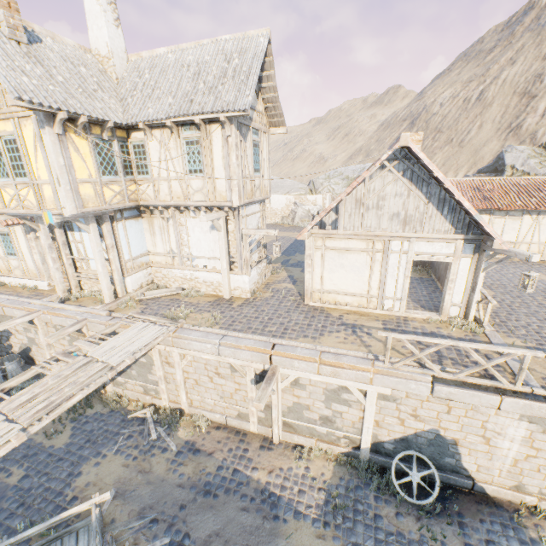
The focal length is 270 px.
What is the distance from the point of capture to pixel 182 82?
10172 millimetres

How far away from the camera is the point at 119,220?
11.4 metres

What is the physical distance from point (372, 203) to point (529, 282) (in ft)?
15.9

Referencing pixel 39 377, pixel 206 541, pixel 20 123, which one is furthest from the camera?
pixel 39 377

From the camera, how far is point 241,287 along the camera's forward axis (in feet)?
39.1

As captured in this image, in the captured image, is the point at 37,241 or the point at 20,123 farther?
the point at 37,241

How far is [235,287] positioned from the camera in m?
12.0

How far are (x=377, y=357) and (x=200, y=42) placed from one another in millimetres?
13191

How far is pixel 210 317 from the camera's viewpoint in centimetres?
1009

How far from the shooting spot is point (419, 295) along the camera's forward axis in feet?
38.9

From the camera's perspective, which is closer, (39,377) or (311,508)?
(311,508)

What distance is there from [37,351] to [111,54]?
1299 centimetres

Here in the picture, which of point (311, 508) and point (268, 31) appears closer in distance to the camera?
point (311, 508)

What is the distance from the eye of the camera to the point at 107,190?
10125 mm

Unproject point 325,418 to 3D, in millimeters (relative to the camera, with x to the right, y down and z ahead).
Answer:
(1617, 4483, 8414)

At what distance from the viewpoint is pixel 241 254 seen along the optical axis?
38.2 feet

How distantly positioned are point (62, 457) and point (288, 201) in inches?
1019

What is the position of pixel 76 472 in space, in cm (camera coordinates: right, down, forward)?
(-598, 605, 830)

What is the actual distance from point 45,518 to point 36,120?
11.0 metres

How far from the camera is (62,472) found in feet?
27.2

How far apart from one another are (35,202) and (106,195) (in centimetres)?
210

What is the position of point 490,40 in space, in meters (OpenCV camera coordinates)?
(53.99, -57.59, 67.62)

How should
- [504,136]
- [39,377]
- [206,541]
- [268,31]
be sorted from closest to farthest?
[206,541]
[268,31]
[39,377]
[504,136]
